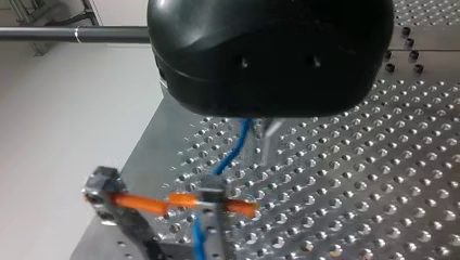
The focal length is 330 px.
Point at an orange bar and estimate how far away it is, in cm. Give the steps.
Location: (132, 202)
Opposite edges: (110, 196), (166, 209)
Size in the image = √((166 − 110)² + (209 − 196)²) = 57 px
Actual size ≈ 1.4 cm
Depth = focal length × actual size / size in the image = 330 × 1.4 / 57 = 8.1 cm
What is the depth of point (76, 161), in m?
1.340
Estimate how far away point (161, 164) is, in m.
0.310
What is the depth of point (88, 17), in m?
2.070
